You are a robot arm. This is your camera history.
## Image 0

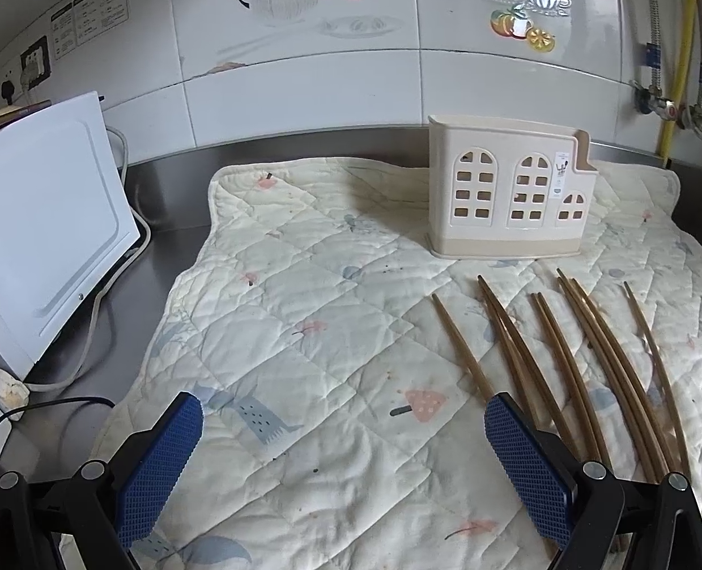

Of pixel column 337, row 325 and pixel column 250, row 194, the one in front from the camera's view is pixel column 337, row 325.
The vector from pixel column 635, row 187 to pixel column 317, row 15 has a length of 21 inches.
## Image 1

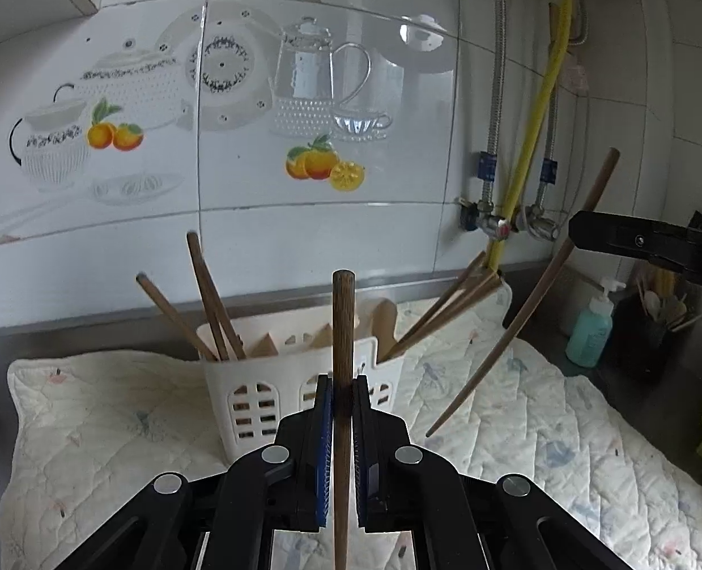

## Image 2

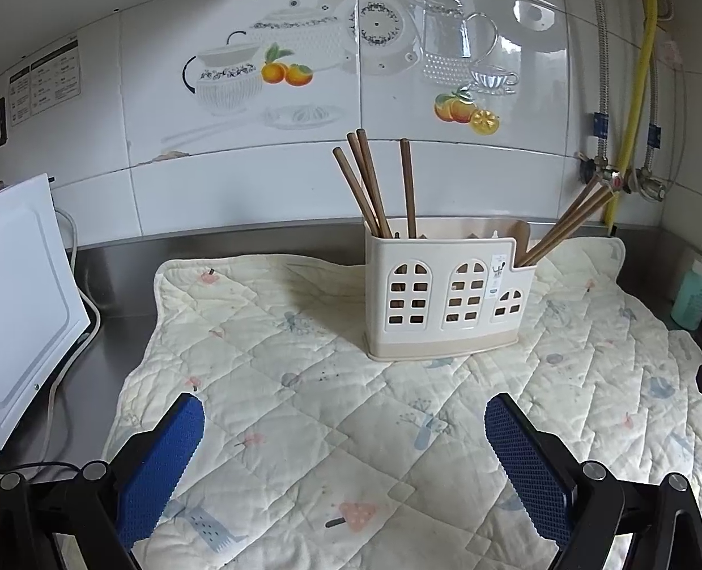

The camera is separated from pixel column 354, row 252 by 19 inches.
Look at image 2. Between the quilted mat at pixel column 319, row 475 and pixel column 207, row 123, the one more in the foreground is the quilted mat at pixel column 319, row 475.
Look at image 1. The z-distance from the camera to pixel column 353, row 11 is 13 inches.
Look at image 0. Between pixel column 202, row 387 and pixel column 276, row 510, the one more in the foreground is pixel column 276, row 510.
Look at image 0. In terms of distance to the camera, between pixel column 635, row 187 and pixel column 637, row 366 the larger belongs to pixel column 635, row 187.
